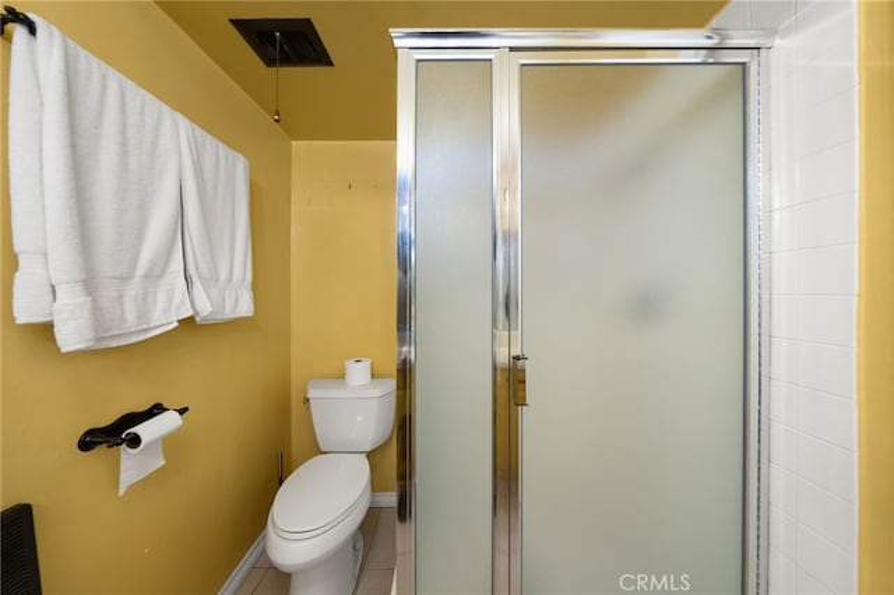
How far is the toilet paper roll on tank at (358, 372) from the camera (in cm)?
189.7
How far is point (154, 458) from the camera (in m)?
1.017
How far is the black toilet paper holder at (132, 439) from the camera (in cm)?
95.4
